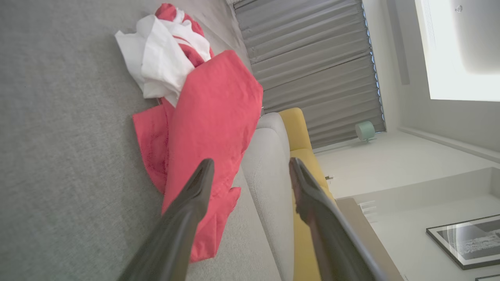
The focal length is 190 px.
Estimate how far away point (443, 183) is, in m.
1.694
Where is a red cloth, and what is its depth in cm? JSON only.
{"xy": [190, 133], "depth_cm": 16.4}
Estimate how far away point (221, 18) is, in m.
2.224
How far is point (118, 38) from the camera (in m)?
0.162
